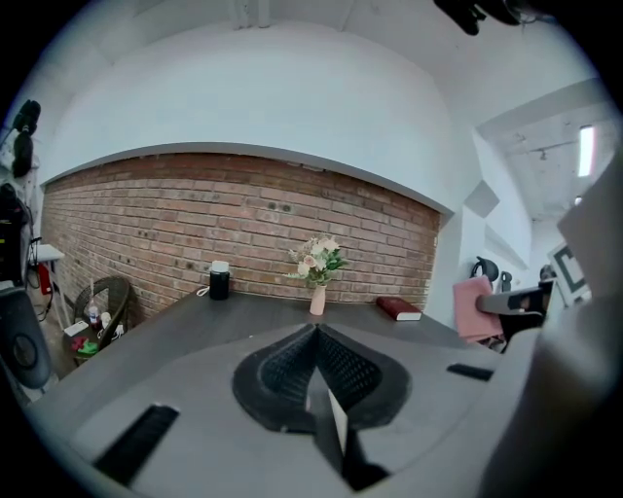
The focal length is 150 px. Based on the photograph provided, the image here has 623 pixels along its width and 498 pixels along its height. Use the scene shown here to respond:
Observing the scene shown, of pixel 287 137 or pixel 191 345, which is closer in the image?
pixel 191 345

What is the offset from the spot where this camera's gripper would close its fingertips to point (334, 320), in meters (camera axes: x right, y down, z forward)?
(0.074, 0.234, 0.450)

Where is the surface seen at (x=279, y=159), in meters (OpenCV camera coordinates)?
(-0.166, -0.443, 0.631)

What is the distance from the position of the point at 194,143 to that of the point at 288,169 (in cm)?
48.1

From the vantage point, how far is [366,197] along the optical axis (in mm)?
768

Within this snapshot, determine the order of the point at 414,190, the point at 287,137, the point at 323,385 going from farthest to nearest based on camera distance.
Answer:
the point at 414,190 > the point at 287,137 > the point at 323,385

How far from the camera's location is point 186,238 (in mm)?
607

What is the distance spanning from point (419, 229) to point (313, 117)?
909 millimetres

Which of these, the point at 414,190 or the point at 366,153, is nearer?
the point at 366,153

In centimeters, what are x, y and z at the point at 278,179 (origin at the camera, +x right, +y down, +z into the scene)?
(-17.6, -35.4, 67.7)

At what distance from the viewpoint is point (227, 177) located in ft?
2.059

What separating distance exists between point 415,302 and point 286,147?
121.0cm

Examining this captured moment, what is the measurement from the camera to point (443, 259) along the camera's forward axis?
2.723 ft

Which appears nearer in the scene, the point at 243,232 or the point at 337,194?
the point at 243,232

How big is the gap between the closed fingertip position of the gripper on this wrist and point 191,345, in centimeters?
39.6

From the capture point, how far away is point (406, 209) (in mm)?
825

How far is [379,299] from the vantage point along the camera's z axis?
2.609ft

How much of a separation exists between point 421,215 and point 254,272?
43.28 inches

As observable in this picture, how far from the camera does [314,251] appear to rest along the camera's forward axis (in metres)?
0.493

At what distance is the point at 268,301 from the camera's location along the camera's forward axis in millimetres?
644

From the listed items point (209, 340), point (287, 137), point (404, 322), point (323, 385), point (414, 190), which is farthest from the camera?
point (414, 190)

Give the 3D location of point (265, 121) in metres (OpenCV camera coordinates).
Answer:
(-0.221, -0.585, 0.514)

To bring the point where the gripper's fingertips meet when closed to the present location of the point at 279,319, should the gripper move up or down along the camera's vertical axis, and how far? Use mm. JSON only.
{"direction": "down", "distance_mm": 205}

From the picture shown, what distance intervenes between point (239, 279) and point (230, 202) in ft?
1.257

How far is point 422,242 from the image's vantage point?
867 millimetres

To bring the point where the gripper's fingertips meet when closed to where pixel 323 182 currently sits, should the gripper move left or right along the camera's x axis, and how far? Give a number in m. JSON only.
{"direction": "right", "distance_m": 0.041}

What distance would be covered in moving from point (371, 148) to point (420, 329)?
883mm
